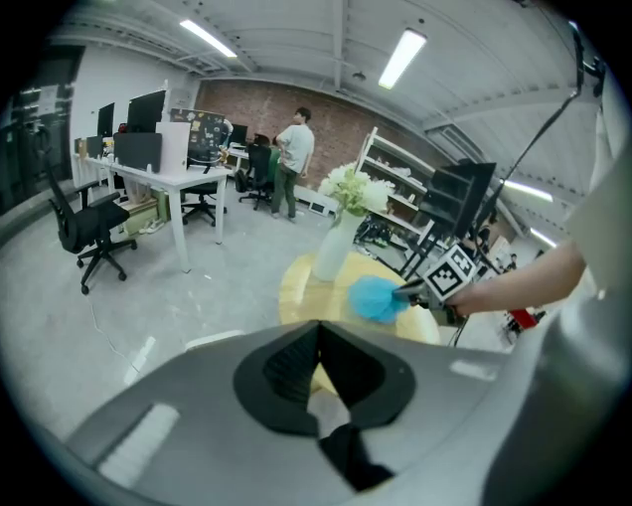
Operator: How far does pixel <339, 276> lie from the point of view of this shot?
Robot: 0.5 m, roughly.
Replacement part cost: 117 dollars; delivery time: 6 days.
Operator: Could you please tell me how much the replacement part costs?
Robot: The replacement part costs 117 dollars.
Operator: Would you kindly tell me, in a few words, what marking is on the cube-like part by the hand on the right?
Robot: Black-and-white square markers
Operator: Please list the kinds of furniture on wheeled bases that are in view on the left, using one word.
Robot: Chairs
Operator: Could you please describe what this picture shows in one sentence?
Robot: An office-like room is seen from a gripper's camera, with a hand-held tool near a blue object and a vase of pale flowers on a round yellow table, and a person standing in the background.
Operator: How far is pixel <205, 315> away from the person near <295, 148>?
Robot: My estimate is 2.1 m.
